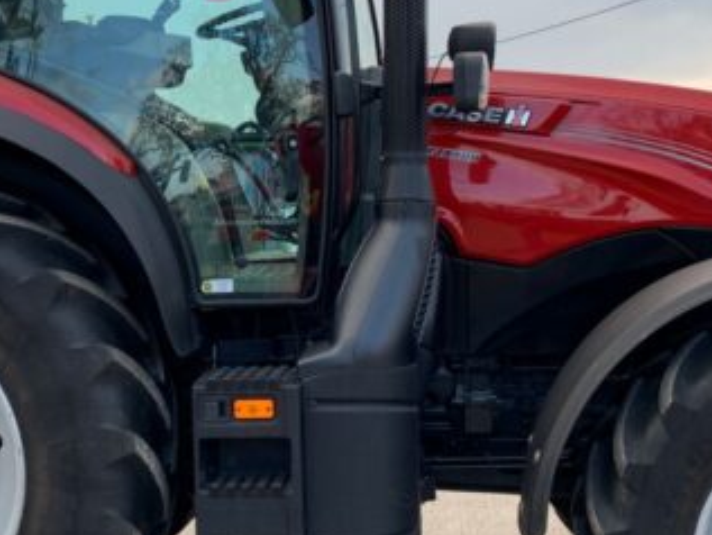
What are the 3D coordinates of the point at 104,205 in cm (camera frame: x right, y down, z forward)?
(-61, -15, 276)

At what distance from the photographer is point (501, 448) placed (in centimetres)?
341

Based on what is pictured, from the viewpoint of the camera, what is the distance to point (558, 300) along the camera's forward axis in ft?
11.0

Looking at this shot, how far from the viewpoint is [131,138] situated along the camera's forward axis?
9.77 ft

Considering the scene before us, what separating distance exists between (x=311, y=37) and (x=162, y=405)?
103 cm

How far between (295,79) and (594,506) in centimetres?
132

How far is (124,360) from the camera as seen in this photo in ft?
8.83

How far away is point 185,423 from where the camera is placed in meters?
3.13

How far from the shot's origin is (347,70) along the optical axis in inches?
120

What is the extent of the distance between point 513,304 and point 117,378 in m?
1.22

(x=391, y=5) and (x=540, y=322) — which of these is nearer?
(x=391, y=5)

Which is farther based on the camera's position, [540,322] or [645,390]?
[540,322]

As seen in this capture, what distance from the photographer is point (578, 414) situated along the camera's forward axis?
2.80 meters

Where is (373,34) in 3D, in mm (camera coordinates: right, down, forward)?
(52, -694, 3408)

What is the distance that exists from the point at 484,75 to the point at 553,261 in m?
0.65

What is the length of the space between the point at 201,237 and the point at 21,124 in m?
0.55

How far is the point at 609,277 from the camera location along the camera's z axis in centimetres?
334

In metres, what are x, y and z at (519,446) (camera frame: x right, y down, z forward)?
(0.48, 0.53, 3.42)

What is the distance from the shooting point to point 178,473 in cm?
313

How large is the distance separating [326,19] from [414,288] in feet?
2.45
